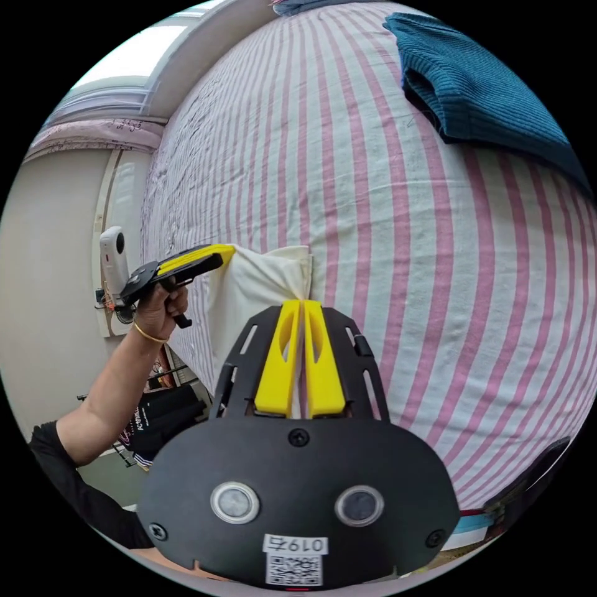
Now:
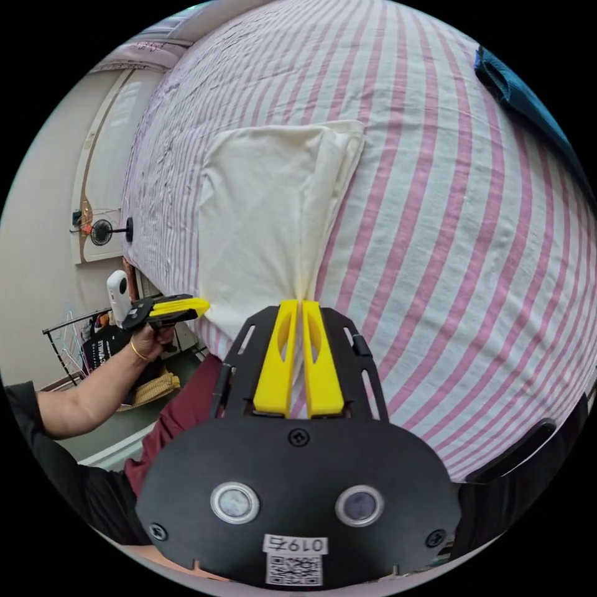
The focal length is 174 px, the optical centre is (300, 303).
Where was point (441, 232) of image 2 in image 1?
[387, 341]
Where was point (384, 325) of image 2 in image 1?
hidden
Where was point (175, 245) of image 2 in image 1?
[195, 335]
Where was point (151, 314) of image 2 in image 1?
moved
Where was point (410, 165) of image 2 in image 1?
[351, 280]
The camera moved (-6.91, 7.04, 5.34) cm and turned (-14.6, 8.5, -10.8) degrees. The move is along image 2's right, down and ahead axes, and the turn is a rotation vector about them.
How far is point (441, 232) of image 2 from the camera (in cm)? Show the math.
Match in image 1: (387, 341)
Lens distortion: too large to triangulate
Depth: about 11.7 cm
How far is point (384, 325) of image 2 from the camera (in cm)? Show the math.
Match in image 1: hidden, so can't triangulate
Depth: about 16.9 cm
